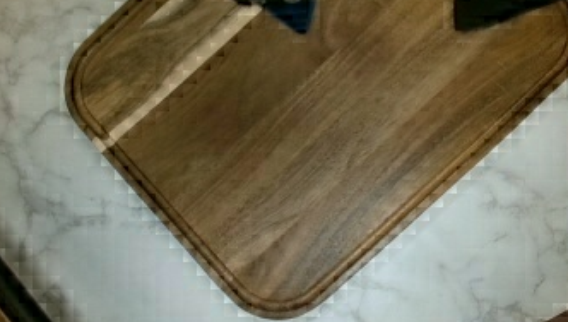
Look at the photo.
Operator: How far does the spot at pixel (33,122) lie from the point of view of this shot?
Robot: Roughly 47.9cm
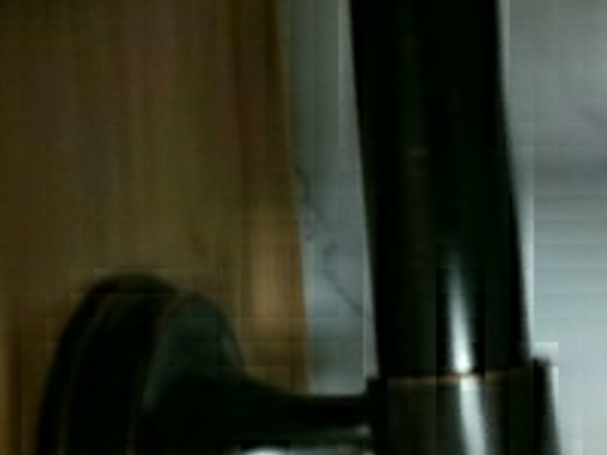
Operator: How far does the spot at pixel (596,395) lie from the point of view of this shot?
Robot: Roughly 20.0cm
